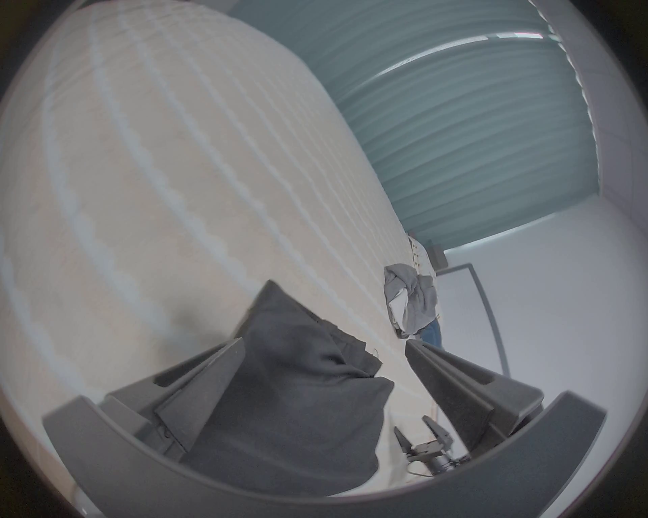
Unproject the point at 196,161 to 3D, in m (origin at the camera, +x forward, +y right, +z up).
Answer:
(0.146, -0.135, 0.105)

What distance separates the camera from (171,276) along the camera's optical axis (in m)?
0.111

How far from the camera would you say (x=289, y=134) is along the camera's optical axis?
1.029ft

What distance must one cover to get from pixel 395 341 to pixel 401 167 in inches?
53.90

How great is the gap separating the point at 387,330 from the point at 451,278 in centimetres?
125.5

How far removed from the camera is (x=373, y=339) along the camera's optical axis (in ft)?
1.145

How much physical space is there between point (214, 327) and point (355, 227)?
39.1 cm

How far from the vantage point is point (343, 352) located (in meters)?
0.233

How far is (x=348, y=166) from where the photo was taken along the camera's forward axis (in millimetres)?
581

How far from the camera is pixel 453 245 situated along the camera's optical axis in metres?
1.547

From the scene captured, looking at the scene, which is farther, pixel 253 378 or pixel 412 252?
pixel 412 252

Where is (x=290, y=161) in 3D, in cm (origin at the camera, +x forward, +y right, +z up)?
(29.0, -5.9, 17.8)

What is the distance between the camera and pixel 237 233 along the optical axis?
17.1 cm

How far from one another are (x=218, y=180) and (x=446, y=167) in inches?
63.79

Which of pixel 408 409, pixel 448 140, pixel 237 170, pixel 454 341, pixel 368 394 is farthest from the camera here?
pixel 448 140

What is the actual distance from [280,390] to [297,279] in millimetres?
130

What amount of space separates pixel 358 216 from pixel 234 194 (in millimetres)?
368

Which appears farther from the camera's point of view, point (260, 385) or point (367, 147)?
point (367, 147)

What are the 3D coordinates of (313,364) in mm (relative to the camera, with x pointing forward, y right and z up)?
(170, -11, -112)

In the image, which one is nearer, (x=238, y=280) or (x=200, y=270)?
(x=200, y=270)

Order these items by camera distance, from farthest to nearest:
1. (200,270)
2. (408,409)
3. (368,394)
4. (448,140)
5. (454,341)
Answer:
1. (448,140)
2. (454,341)
3. (408,409)
4. (368,394)
5. (200,270)

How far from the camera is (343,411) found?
181mm

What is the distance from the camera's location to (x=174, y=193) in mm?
124
